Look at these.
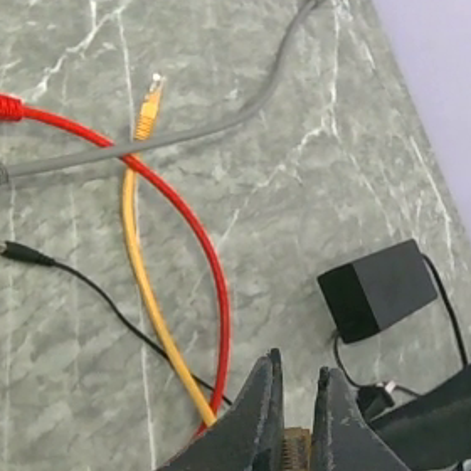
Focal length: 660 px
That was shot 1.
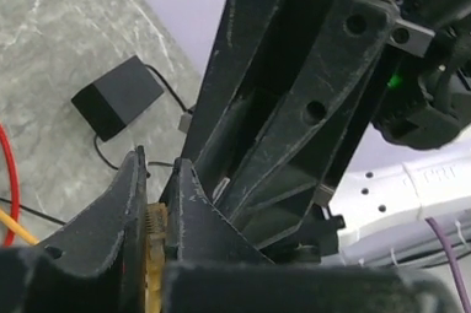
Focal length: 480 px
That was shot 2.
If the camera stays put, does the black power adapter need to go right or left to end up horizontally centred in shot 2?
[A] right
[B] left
[A] right
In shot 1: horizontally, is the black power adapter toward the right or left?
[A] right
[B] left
[A] right
